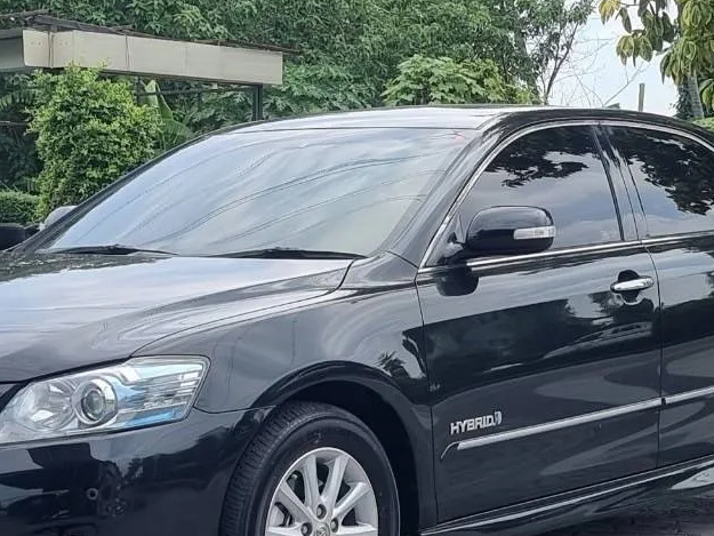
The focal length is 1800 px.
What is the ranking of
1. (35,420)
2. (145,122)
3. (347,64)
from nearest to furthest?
(35,420), (145,122), (347,64)

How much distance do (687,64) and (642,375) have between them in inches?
353

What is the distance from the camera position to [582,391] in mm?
6193

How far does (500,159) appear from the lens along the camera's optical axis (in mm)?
6353

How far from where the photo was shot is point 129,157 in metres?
19.5

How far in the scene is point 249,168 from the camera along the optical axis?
21.3ft

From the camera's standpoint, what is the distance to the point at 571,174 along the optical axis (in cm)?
664

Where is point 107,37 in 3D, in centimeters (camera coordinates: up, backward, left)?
(273, -2137, 295)

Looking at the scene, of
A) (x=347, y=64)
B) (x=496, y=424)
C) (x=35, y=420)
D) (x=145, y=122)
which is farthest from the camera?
(x=347, y=64)

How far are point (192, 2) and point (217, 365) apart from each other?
102 ft

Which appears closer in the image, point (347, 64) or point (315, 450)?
point (315, 450)

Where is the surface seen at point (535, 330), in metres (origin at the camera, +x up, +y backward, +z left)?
(-0.21, -6.02, -0.60)

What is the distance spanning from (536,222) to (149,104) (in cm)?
1873

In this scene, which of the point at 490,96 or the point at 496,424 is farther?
the point at 490,96

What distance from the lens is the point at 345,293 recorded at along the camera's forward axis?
548cm

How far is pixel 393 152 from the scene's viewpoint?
6.33 m

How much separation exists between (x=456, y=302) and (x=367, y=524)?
0.83m

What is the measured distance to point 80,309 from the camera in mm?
5179

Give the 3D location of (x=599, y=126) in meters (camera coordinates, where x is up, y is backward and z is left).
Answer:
(0.54, -6.92, -0.93)

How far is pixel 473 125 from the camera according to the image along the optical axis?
6.44 metres

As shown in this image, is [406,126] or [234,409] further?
[406,126]

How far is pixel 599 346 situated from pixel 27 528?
236 cm

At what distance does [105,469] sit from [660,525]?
3.42 meters
